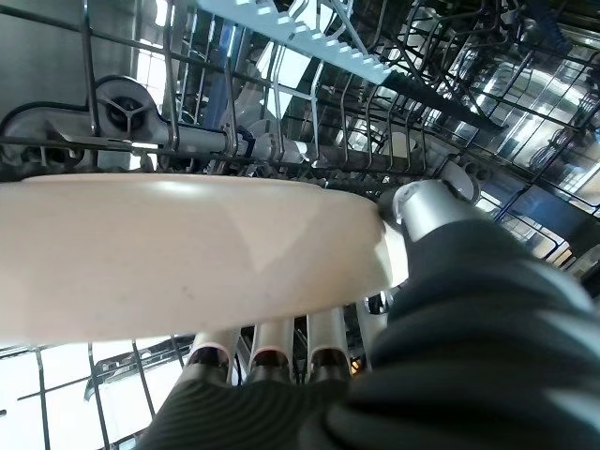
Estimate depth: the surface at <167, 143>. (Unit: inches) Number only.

6.8

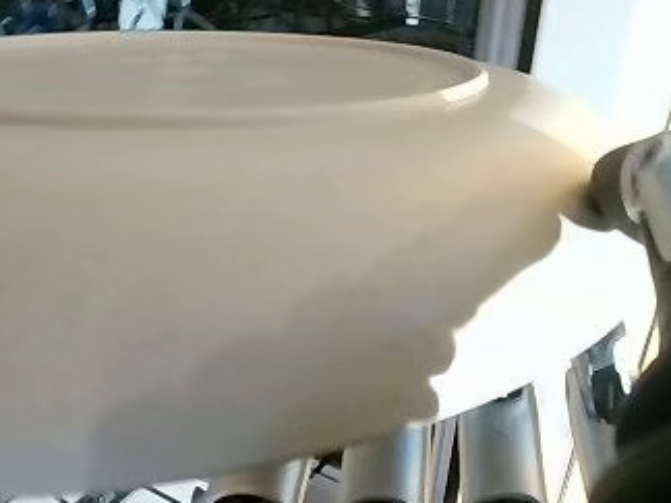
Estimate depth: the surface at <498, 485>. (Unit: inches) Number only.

4.2

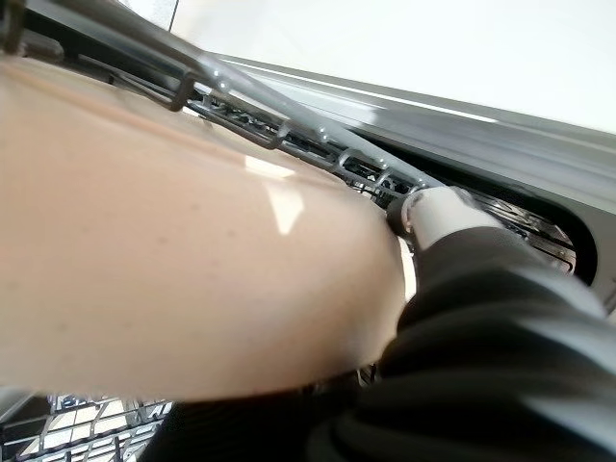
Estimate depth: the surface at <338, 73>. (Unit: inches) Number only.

10.2

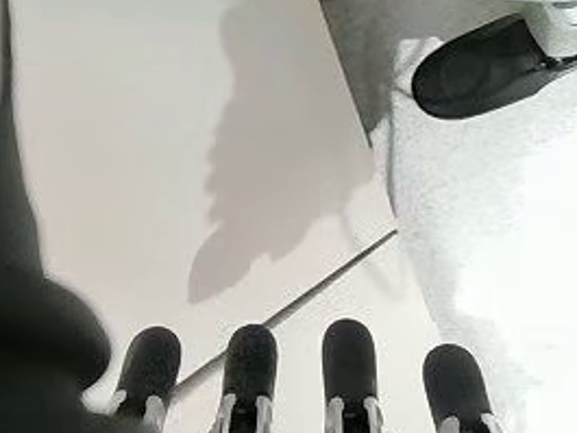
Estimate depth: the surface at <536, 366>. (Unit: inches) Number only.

23.5

